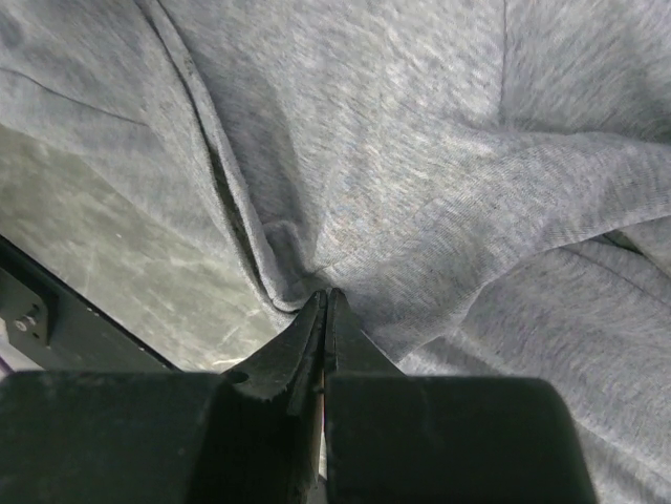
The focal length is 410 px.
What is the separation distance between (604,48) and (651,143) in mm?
29

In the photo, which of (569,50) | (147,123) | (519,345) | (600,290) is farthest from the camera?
(147,123)

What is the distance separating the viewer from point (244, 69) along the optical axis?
153mm

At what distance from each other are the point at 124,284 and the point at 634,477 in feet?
0.936

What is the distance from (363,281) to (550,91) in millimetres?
85

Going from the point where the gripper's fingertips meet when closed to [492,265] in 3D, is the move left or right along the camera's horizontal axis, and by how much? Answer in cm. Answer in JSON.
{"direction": "right", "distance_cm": 5.2}

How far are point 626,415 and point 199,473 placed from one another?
0.589 feet

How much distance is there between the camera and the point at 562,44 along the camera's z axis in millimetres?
112

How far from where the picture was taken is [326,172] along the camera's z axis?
15.2cm

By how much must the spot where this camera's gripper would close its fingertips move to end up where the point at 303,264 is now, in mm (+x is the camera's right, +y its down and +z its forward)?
(-11, -13, 19)

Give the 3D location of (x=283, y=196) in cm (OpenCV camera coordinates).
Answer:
(-2.5, -2.2, 16.8)

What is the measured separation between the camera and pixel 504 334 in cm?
15.8

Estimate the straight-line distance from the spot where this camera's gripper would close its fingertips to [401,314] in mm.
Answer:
27

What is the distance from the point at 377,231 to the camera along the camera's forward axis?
0.146 meters

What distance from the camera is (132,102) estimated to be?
0.178 meters

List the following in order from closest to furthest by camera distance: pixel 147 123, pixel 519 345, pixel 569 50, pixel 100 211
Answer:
1. pixel 569 50
2. pixel 519 345
3. pixel 147 123
4. pixel 100 211

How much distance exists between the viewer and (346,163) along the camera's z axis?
5.70 inches

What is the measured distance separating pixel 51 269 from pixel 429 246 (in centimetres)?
27.8

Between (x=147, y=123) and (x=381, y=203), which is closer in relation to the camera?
(x=381, y=203)

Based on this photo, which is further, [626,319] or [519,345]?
[519,345]

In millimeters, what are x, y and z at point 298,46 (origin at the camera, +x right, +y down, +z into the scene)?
(-16, -69, 139)

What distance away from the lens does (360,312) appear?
0.154 m

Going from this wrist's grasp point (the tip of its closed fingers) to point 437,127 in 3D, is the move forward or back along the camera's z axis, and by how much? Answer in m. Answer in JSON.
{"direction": "back", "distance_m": 0.021}

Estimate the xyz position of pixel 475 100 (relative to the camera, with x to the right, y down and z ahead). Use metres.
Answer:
(0.039, -0.045, 0.123)

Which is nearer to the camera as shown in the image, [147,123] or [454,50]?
[454,50]

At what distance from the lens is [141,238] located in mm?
233

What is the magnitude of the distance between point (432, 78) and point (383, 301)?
76 mm
